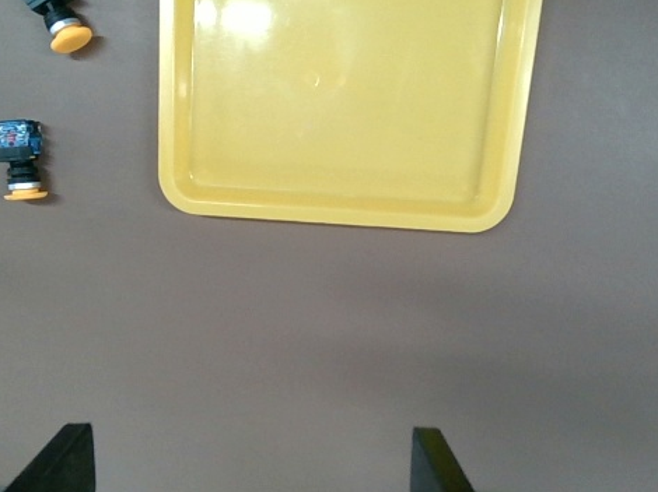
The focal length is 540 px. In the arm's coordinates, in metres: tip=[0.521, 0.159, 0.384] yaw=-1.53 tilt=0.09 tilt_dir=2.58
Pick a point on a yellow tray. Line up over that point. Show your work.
Yellow tray: pixel (347, 59)
Where the gripper would land: (297, 230)
Gap right in the image ≈ 0.050 m
Gap up in the image ≈ 0.162 m
Image right, in the arm's axes = (cos(yaw), sin(yaw)) = (cos(-1.53), sin(-1.53)) = (0.041, -0.999)
Image up, in the arm's axes = (-sin(yaw), cos(yaw)) = (0.999, 0.041)
Move = gap right * image right + gap up * image up = 0.050 * (0.041, -0.999) + 0.162 * (0.999, 0.041) = (0.164, -0.043) m
Goal = tip + move = (0.521, 0.159) + (0.164, -0.043) = (0.685, 0.116) m
Length of the move = sqrt(0.164^2 + (-0.043)^2) = 0.170 m
Lined up already (within 0.02 m)? 0.170 >= 0.02, so no
